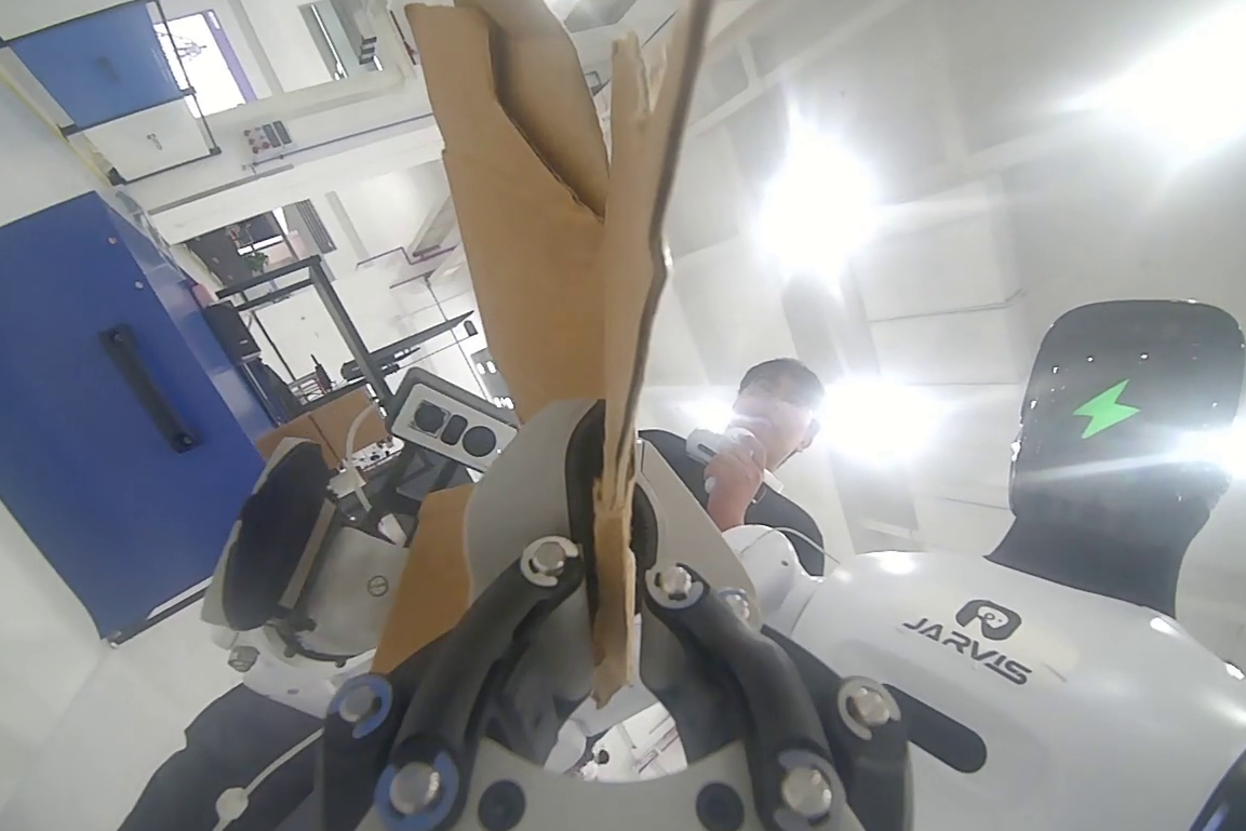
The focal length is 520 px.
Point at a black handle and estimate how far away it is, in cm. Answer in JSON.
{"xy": [119, 342], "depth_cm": 48.6}
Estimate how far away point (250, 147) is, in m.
4.77
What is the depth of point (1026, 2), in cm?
322.3
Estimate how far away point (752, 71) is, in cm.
467.0
